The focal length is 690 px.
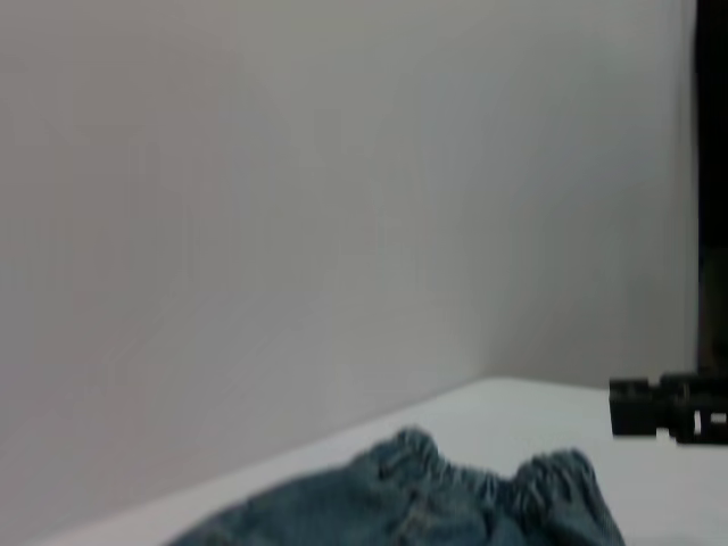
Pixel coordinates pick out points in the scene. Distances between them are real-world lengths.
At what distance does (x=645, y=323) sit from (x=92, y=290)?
858 mm

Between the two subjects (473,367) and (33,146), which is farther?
(473,367)

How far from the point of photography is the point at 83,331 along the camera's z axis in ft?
1.468

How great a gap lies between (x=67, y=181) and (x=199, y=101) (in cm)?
11.7

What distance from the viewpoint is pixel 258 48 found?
0.545 m

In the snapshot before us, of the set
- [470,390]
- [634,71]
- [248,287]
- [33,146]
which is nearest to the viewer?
[33,146]

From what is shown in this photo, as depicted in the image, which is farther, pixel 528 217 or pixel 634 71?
pixel 634 71

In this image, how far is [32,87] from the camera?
1.397 feet

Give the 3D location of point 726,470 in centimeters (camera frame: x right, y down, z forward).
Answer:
(28.3, 14.9, 53.6)

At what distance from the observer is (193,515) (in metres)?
0.487

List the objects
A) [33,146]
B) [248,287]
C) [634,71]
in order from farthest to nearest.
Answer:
[634,71] → [248,287] → [33,146]

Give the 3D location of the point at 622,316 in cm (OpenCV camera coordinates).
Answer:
(38.2, 5.8, 100.1)

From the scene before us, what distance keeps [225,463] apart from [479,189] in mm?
401

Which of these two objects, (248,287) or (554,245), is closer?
(248,287)

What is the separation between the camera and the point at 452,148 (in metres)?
0.718

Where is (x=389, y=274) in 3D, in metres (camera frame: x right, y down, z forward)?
(0.031, -0.001, 0.655)

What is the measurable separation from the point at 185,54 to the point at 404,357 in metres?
0.339

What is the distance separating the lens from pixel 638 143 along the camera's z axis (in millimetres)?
1026

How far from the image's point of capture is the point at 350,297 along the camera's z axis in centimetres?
61.9

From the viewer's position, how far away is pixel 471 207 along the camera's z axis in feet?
2.439

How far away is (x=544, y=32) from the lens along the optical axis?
83.6cm

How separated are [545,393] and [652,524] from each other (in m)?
0.305

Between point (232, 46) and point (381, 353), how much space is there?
299 mm
